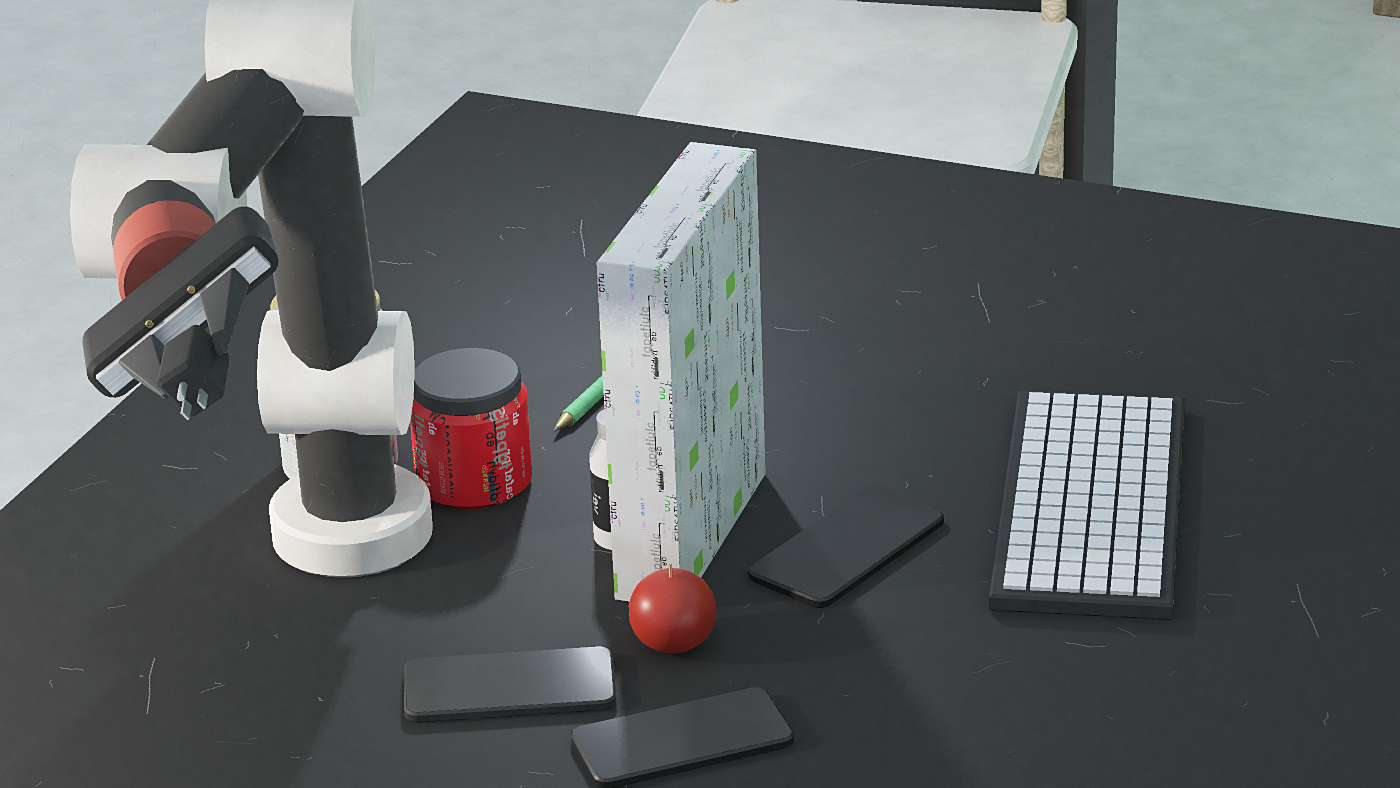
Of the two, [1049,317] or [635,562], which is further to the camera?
[1049,317]

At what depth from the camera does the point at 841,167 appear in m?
3.132

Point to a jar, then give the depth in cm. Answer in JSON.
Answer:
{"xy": [471, 428], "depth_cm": 259.5}

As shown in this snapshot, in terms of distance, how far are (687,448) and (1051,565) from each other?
278 mm

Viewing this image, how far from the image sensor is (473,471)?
2.613 meters

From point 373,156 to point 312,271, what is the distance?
92.71 inches

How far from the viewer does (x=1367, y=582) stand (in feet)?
8.219

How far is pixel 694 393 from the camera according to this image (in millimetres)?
2466

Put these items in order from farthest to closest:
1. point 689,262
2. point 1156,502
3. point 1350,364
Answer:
point 1350,364
point 1156,502
point 689,262

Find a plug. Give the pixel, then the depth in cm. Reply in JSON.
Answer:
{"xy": [193, 371], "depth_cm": 206.8}

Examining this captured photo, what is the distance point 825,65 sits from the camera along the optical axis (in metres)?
3.863

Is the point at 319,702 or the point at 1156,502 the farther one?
the point at 1156,502

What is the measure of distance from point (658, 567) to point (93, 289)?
6.941ft

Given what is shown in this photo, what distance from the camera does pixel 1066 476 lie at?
262.1 cm

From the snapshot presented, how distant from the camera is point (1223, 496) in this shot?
261.5 centimetres

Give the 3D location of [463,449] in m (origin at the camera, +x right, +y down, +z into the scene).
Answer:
(-0.177, 0.041, 2.603)

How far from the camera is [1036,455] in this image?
2.644 m

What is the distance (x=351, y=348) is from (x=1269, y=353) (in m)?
0.777

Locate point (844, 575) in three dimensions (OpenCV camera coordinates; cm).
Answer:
(10.5, 13.1, 252.2)
